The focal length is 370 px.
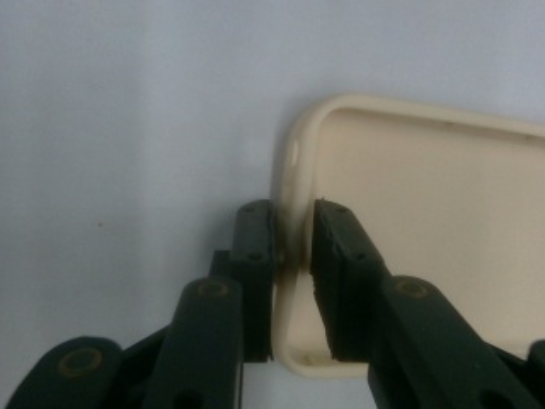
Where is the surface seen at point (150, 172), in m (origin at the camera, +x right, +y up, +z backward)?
(-0.033, 0.009, -0.099)

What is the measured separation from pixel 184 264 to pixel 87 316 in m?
0.030

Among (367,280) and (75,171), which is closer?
(367,280)

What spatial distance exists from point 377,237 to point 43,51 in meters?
0.098

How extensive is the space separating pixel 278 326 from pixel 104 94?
7.5 cm

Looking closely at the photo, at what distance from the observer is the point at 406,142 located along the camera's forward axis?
0.100 meters

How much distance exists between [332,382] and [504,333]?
65 mm

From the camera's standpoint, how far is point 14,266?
3.69 inches

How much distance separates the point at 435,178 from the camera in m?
0.104

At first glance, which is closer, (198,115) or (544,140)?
(198,115)

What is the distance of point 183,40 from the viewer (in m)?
0.096

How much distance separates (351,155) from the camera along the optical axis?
0.318 ft

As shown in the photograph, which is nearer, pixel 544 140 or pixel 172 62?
pixel 172 62

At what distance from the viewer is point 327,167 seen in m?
0.096

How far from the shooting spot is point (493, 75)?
0.122 meters

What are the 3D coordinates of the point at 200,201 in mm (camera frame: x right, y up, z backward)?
(-21, 1, -104)

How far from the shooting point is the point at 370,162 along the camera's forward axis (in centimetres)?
9.9

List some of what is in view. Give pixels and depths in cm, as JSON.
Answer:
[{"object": "phone case", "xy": [450, 222], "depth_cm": 10.9}]
